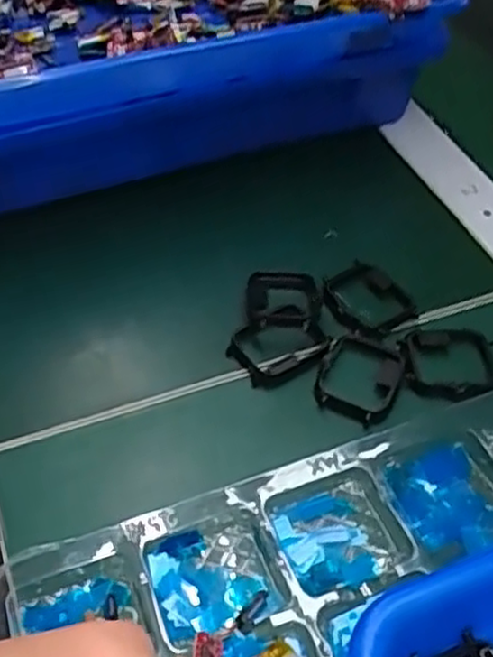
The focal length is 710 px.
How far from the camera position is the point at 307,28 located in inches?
14.92

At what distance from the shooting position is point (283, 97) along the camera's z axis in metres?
0.420

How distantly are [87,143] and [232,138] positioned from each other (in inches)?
3.68

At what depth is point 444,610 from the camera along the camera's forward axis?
0.248 m

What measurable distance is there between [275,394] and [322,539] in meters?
0.077

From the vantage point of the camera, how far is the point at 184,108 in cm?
39.2

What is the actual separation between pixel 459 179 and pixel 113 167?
0.209 m

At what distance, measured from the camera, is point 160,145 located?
1.351ft

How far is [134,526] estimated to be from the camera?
0.284 m

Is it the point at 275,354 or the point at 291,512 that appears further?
the point at 275,354

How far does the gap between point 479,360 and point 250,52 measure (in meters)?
0.196

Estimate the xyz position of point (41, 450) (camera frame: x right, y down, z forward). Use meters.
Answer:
(-0.096, 0.057, 0.327)

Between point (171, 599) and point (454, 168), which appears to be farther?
point (454, 168)

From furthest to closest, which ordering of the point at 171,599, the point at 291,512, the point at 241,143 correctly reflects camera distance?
the point at 241,143
the point at 291,512
the point at 171,599

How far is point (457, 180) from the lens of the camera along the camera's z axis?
1.459 feet

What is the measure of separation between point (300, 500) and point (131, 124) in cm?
21.9

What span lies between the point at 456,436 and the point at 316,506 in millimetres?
74

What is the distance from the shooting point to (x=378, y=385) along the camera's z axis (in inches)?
13.92

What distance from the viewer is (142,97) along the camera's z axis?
1.210 ft

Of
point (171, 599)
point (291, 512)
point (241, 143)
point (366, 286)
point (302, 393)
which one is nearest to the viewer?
point (171, 599)

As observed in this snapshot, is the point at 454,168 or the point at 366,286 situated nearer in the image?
the point at 366,286

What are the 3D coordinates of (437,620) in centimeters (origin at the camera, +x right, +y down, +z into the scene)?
(6.5, 10.0, 24.7)

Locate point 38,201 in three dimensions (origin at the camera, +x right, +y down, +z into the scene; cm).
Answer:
(-12.4, -7.6, 42.0)
